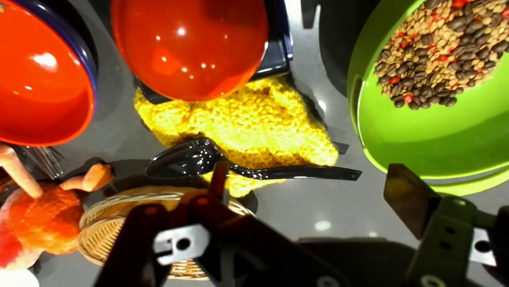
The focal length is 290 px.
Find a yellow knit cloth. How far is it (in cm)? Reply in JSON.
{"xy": [257, 122], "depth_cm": 25.2}
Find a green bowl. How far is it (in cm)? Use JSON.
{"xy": [447, 142], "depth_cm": 28.0}
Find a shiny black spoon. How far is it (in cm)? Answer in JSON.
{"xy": [188, 160], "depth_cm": 29.1}
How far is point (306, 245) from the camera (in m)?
0.094
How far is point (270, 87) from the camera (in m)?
0.255
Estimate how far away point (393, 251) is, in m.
0.091
